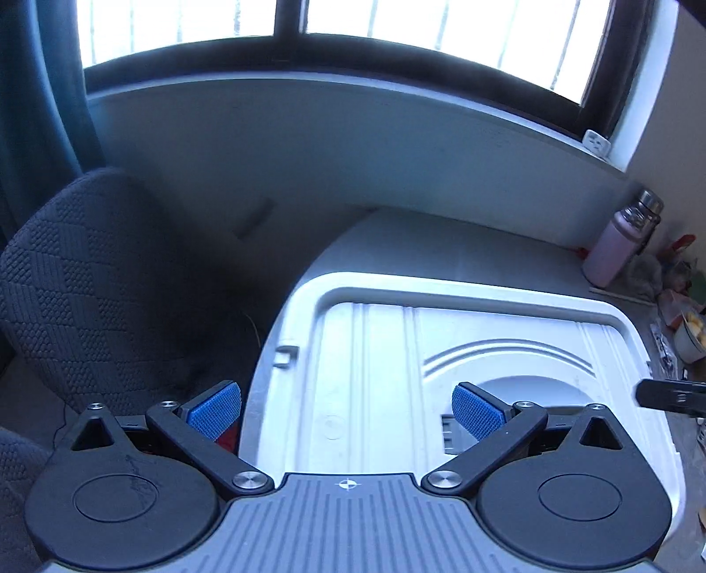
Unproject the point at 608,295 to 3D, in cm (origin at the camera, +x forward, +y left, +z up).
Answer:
(56.4, -58.0, 2.3)

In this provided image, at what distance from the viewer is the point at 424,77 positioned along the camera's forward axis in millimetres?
537

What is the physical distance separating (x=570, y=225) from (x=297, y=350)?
695 mm

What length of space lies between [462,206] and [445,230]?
0.218 ft

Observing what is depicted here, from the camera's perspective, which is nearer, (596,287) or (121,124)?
(121,124)

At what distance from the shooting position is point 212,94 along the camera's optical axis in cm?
47.0

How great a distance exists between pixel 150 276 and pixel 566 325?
0.689 metres

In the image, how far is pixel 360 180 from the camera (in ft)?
1.952

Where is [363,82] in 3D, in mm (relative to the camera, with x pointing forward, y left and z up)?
(468, -32, 376)

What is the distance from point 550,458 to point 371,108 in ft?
1.838

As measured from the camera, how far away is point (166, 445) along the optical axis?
0.078m

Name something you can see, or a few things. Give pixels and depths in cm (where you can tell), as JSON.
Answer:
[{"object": "white box lid", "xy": [441, 352]}, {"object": "dark chair", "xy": [88, 281], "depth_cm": 45.0}]

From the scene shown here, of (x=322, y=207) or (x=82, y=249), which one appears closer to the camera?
(x=82, y=249)

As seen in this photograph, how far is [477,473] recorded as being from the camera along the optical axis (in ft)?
0.205

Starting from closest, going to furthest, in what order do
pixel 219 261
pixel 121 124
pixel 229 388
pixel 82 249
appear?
pixel 229 388 < pixel 82 249 < pixel 121 124 < pixel 219 261

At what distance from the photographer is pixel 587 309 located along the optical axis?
25.7cm

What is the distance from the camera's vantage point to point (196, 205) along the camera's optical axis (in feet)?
2.154

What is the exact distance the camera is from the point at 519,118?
0.489m
